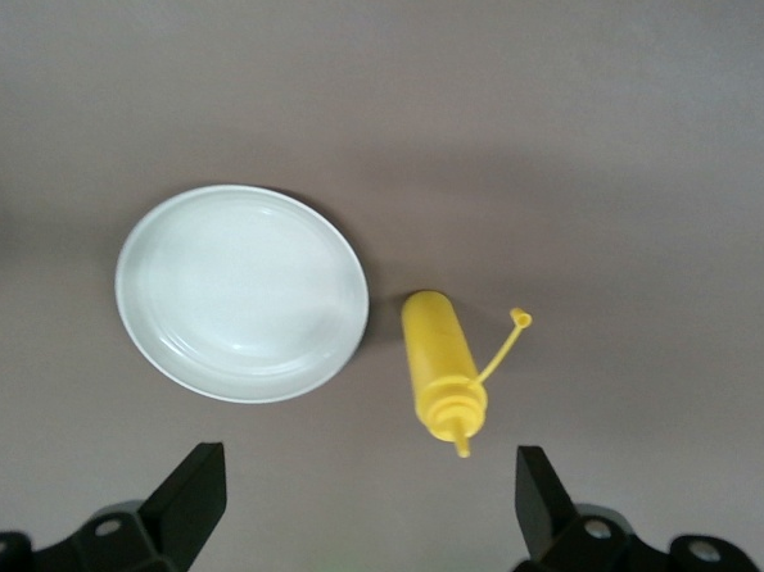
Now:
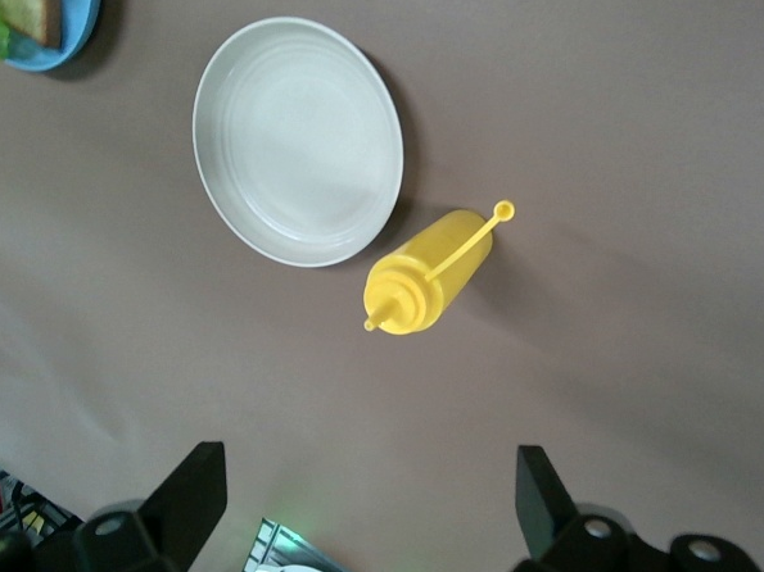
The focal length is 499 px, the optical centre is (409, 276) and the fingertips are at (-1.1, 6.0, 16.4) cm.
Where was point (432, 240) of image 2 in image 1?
[440, 345]
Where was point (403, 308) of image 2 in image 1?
[468, 419]
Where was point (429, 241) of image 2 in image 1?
[441, 348]
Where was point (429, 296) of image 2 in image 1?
[478, 399]
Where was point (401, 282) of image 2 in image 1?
[455, 402]
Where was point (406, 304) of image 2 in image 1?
[469, 416]
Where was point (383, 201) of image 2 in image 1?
[349, 312]
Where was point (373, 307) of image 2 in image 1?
[441, 429]
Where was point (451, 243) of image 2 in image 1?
[454, 339]
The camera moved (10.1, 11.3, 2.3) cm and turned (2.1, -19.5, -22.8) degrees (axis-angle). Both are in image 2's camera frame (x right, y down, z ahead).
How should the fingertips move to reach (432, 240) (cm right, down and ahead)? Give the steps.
Match in image 1: (440, 345)
Lens distortion: small
With the camera's turn undone = (440, 345) rotated by (-2.1, 19.5, 22.8) degrees = (580, 412)
Shift in y = 412 - 240 = 172 px
Pixels from centre = 412 - 276 = 136 px
Depth = (focal length * move down - pixels from centre * move ahead) / shift = (499 * 11.3 - 136 * 2.3) / 172 = (5638.7 - 312.8) / 172 = 5325.9 / 172 = 31.0 cm
Right of the camera = (x - centre x) * depth / focal length = (432 - 409) * 31.0 / 499 = 1.4 cm
Down from the camera = (y - centre y) * depth / focal length = (240 - 276) * 31.0 / 499 = -2.2 cm
From the fingertips = (right, down, depth) - fingertips = (1.4, -2.2, 31.0) - (-1.1, 6.0, 16.4) = (2.5, -8.2, 14.6) cm
Between the fingers? no
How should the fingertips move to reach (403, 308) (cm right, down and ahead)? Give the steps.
Match in image 1: (468, 419)
Lens distortion: small
With the camera's turn undone = (468, 419) rotated by (-2.1, 19.5, 22.8) degrees = (578, 500)
Shift in y = 500 - 308 = 192 px
Pixels from centre = 500 - 276 = 224 px
Depth = (focal length * move down - pixels from centre * move ahead) / shift = (499 * 11.3 - 224 * 2.3) / 192 = (5638.7 - 515.2) / 192 = 5123.5 / 192 = 26.7 cm
Right of the camera = (x - centre x) * depth / focal length = (403 - 409) * 26.7 / 499 = -0.3 cm
Down from the camera = (y - centre y) * depth / focal length = (308 - 276) * 26.7 / 499 = 1.7 cm
From the fingertips = (right, down, depth) - fingertips = (-0.3, 1.7, 26.7) - (-1.1, 6.0, 16.4) = (0.8, -4.3, 10.3) cm
Between the fingers? no
